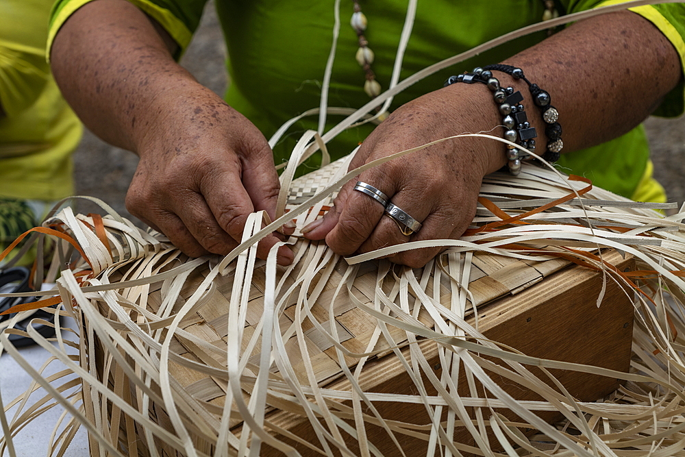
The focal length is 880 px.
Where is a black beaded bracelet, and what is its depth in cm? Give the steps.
Position in the image: (508, 112)
Edge pixels: (477, 68), (529, 157)
Span in pixels = √((529 - 477)² + (157 - 68)²) = 103 px
Actual span ≈ 6.0 cm
Distance = focal length · actual span / span in pixels = 880 · 6.0 / 103 = 51.3 cm
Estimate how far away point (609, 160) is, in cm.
68.4
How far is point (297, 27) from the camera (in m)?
0.615
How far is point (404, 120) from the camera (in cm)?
49.1
